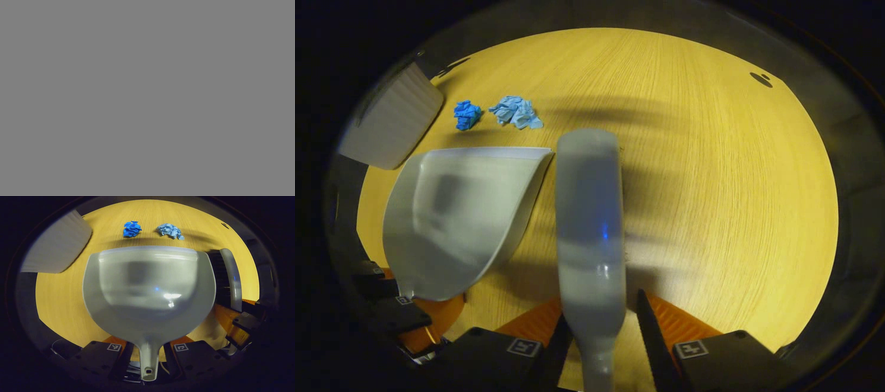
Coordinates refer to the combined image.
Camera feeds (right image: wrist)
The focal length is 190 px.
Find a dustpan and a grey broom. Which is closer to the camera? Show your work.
Dustpan: at (457, 219), depth ≈ 14.2 cm
Grey broom: at (589, 213), depth ≈ 9.4 cm
Compare the depths: 9.4 < 14.2
Answer: grey broom
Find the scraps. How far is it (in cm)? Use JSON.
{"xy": [467, 113], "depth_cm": 13.2}
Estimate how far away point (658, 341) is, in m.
0.07
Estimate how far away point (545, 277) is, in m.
0.13
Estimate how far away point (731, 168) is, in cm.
13.8
